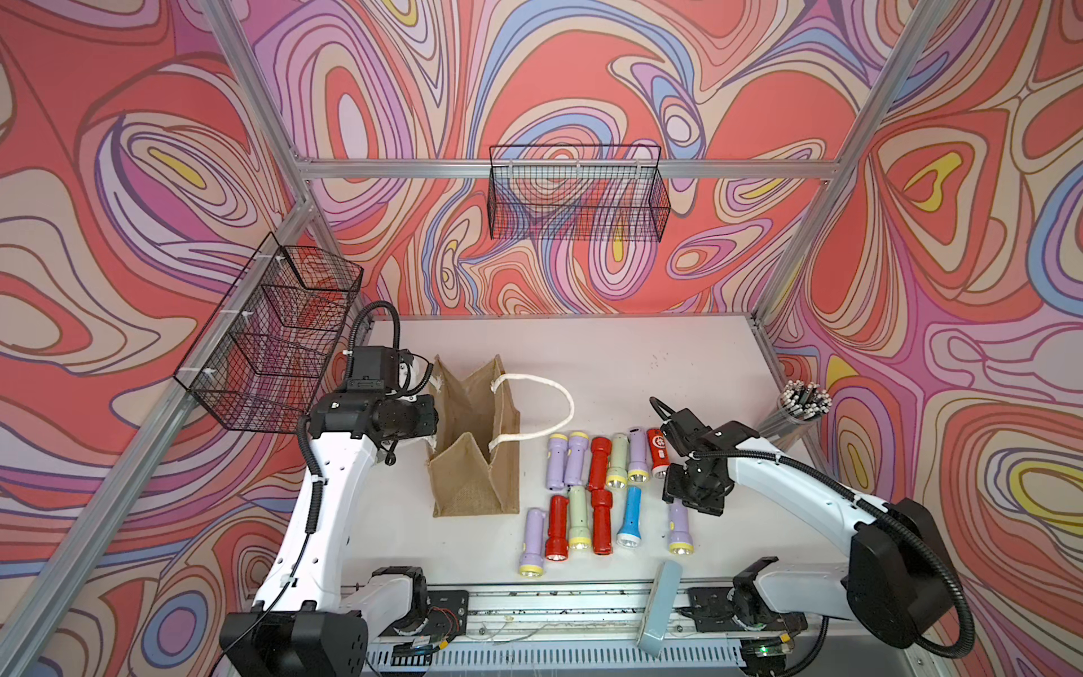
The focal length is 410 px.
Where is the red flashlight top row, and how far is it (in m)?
(602, 447), 0.925 m
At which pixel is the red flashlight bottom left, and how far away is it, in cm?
(557, 550), 79.6 cm
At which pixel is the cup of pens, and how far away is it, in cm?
(804, 399), 86.4 cm
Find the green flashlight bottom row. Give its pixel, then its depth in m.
(579, 500), 0.851 m
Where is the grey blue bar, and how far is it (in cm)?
(665, 589), 73.2 cm
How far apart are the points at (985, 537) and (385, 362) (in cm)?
93.6
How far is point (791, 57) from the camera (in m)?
0.773
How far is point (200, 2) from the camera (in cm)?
67.3
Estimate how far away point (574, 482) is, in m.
0.880
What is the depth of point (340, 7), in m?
0.715
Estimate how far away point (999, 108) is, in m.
0.600
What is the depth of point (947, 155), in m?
0.678
